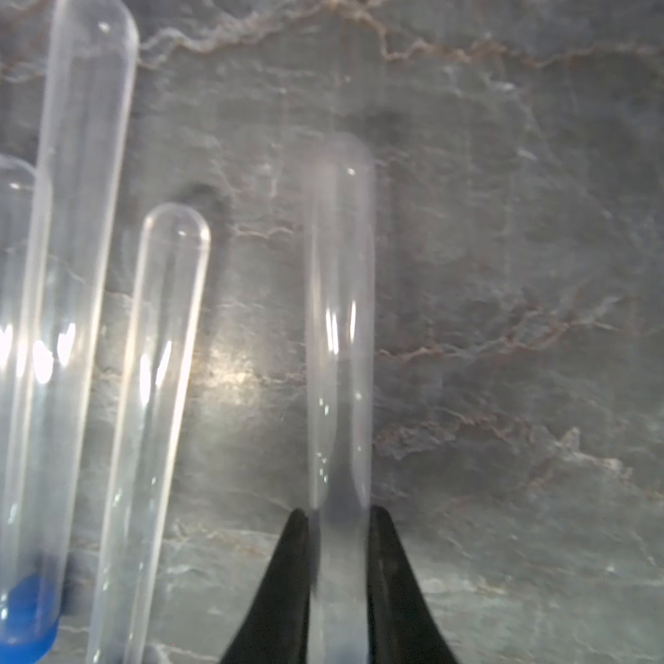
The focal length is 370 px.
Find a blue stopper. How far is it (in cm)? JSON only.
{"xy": [22, 618], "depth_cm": 10.6}
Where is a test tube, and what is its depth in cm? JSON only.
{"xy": [328, 351], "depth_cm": 9.2}
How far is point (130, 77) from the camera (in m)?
0.079
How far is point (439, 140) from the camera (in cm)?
8.0
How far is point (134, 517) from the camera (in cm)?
10.6
